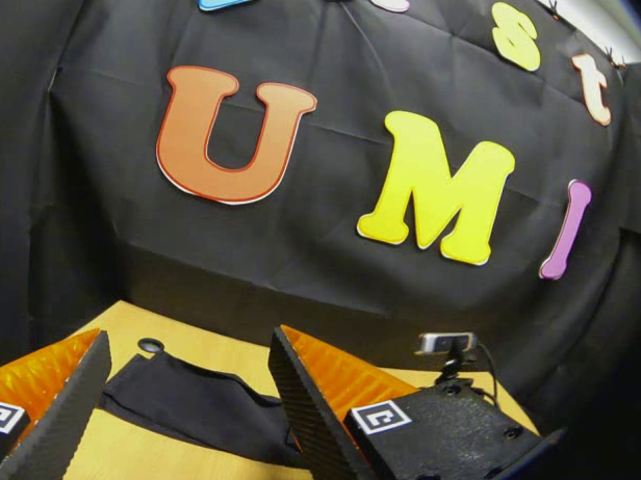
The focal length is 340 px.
Between the point at (x=441, y=182) and the jeans at pixel (x=191, y=402), the one that comes first in depth is the jeans at pixel (x=191, y=402).
Going straight from the jeans at pixel (x=191, y=402) to the point at (x=278, y=430) covers 0.139 m.
The camera sees the point at (x=219, y=106) at a depth of 0.552 m.
